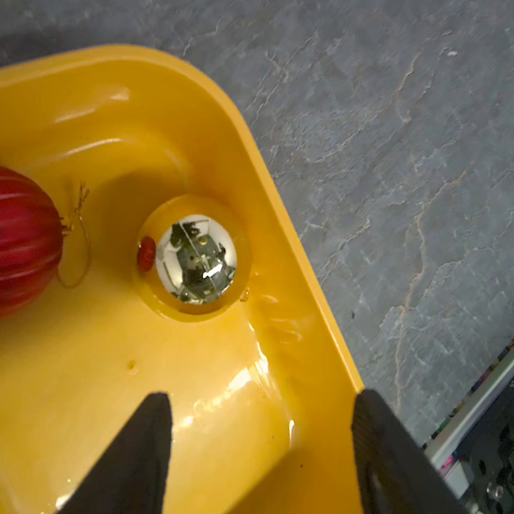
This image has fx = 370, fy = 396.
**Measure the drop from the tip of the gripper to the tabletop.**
11.4 centimetres.

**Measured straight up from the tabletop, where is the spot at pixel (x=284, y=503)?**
1.8 centimetres.

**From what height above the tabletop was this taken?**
20.6 centimetres.

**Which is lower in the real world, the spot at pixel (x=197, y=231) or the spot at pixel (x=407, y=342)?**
The spot at pixel (x=407, y=342).

